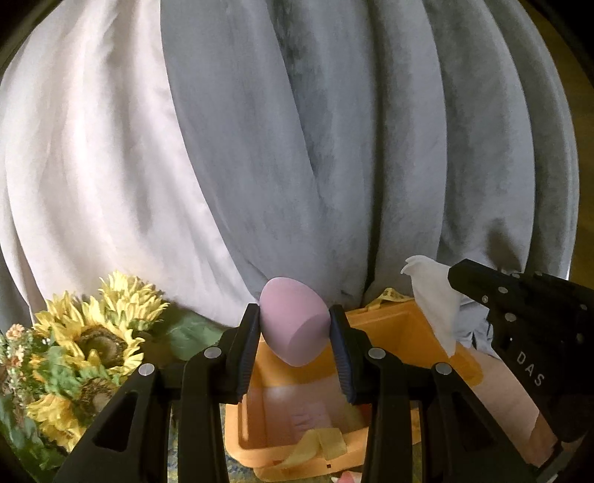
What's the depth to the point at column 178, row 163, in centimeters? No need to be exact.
27 cm
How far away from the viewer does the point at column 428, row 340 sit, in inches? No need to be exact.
11 in
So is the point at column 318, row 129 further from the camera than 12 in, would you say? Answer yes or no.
no
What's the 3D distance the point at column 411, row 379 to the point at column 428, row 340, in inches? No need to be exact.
11 in
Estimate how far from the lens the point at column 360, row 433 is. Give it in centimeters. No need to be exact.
15 cm
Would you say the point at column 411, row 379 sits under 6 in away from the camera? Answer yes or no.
yes
